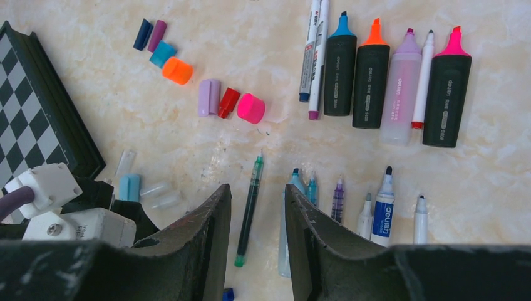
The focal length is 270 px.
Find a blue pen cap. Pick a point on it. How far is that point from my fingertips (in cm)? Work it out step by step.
Where the fingertips would meet: pixel (258, 189), depth ≈ 14.9 cm
Blue pen cap: pixel (164, 51), depth ≈ 33.8 cm
Forward = object depth − fingertip depth = 33.8 − 14.9 = 18.9 cm
Right of the fingertips ≈ -12.2 cm
Down from the fingertips ≈ -14.7 cm
Total distance = √(forward² + right² + down²) = √(18.9² + (-12.2)² + (-14.7)²) = 26.9 cm
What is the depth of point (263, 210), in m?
0.282
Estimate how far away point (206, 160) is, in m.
0.314
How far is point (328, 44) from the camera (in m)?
0.259
